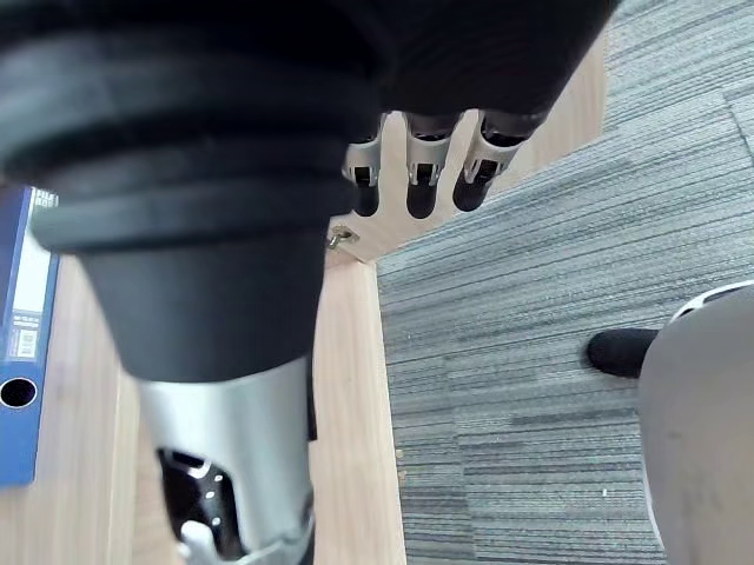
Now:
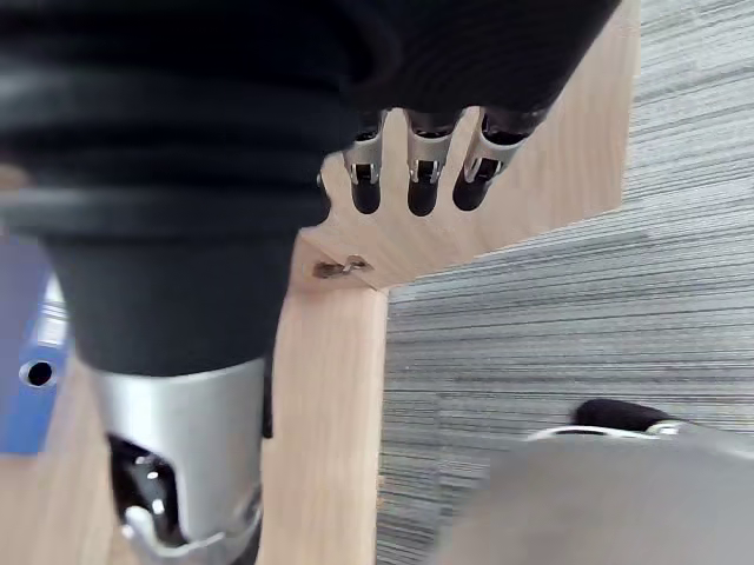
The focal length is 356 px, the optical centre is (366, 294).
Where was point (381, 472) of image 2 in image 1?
[398, 446]
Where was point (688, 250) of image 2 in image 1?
[672, 169]
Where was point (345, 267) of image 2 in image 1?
[332, 241]
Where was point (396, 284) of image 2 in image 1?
[383, 255]
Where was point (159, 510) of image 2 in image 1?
moved
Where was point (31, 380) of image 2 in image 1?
[5, 401]
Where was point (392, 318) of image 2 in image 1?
[384, 290]
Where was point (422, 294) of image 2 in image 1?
[411, 261]
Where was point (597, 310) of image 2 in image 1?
[591, 244]
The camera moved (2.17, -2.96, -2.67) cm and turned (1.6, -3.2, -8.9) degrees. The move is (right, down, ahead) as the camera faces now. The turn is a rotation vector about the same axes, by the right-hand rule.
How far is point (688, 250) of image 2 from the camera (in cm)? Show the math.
In image 1: (672, 169)
Lens distortion: small
Corrected for the turn = (672, 169) rotated by (-1.6, 3.2, 8.9) degrees = (722, 226)
Parallax in x = 722 - 688 = 34 px
Pixels from centre = 722 - 366 = 356 px
Depth = (focal length * move right - pixels from centre * move ahead) / parallax = (356 * 2.17 - 356 * (-2.67)) / 34 = (772.52 - (-950.52)) / 34 = 1723.04 / 34 = 50.7 cm
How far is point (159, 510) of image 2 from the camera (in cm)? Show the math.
In image 1: it moved, so can't triangulate
Depth: about 6.8 cm
